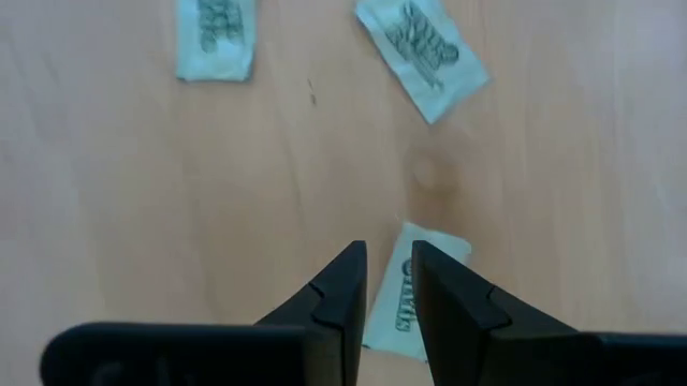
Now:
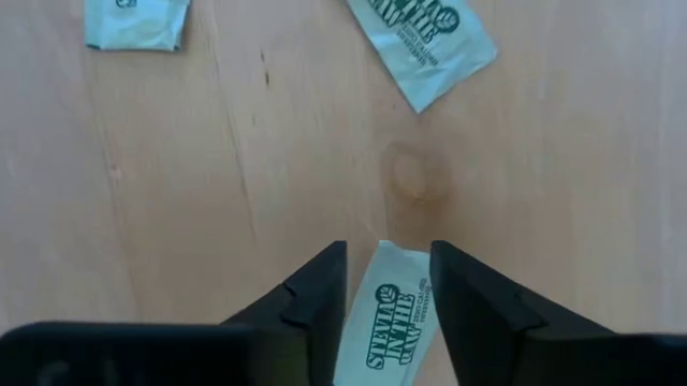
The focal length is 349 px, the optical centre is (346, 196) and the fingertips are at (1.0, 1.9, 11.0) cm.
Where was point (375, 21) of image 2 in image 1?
[395, 56]
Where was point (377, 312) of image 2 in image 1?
[403, 283]
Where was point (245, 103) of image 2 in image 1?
[296, 119]
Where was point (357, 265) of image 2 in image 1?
[386, 245]
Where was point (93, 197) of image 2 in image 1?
[173, 198]
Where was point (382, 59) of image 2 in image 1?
[402, 84]
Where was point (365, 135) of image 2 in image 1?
[389, 142]
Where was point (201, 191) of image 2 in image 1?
[260, 191]
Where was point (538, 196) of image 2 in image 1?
[526, 189]
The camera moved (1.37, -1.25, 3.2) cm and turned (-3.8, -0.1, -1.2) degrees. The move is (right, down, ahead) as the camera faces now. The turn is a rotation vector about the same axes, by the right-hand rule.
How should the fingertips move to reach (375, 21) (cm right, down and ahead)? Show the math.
In image 1: (395, 56)
Lens distortion: small
With the camera's turn undone = (395, 56) rotated by (3.8, 0.1, 1.2) degrees = (400, 29)
Disparity in x = 400 - 375 = 25 px
Pixels from centre = 400 - 346 = 54 px
Depth = (focal length * move right - pixels from centre * move ahead) / disparity = (349 * 1.37 - 54 * 3.2) / 25 = (478.13 - 172.8) / 25 = 305.33 / 25 = 12.2 cm
Right of the camera = (x - centre x) * depth / focal length = (375 - 346) * 12.2 / 349 = 1.0 cm
Down from the camera = (y - centre y) * depth / focal length = (21 - 196) * 12.2 / 349 = -6.1 cm
From the fingertips = (right, down, depth) - fingertips = (1.0, -6.1, 12.2) - (1.0, 1.9, 11.0) = (0.0, -8.0, 1.2) cm
Between the fingers? no
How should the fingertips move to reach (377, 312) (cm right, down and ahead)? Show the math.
In image 1: (403, 283)
Lens distortion: small
With the camera's turn undone = (403, 283) rotated by (3.8, 0.1, 1.2) degrees = (401, 260)
Disparity in y = 260 - 312 = -52 px
Pixels from centre = 260 - 196 = 64 px
Depth = (focal length * move down - pixels from centre * move ahead) / disparity = (349 * (-1.25) - 64 * 3.2) / (-52) = (-436.25 - 204.8) / (-52) = -641.05 / (-52) = 12.3 cm
Right of the camera = (x - centre x) * depth / focal length = (377 - 346) * 12.3 / 349 = 1.1 cm
Down from the camera = (y - centre y) * depth / focal length = (312 - 196) * 12.3 / 349 = 4.1 cm
From the fingertips = (right, down, depth) - fingertips = (1.1, 4.1, 12.3) - (1.0, 1.9, 11.0) = (0.1, 2.2, 1.3) cm
Between the fingers? no
